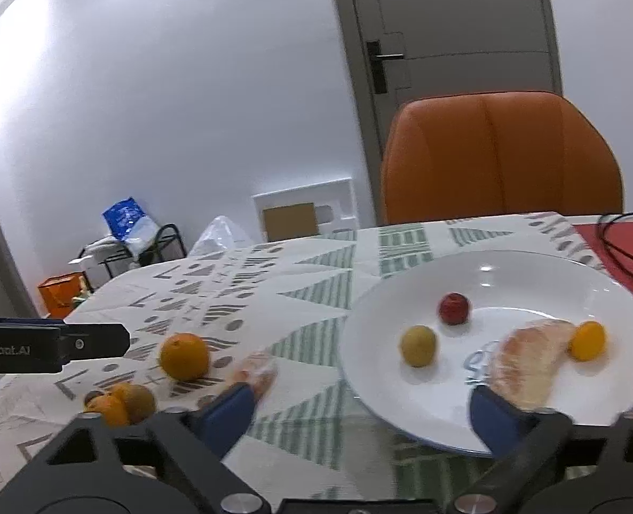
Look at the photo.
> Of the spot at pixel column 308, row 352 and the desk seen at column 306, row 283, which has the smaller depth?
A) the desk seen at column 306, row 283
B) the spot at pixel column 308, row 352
B
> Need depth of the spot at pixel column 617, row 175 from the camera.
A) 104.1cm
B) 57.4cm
B
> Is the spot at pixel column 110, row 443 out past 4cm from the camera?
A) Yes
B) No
A
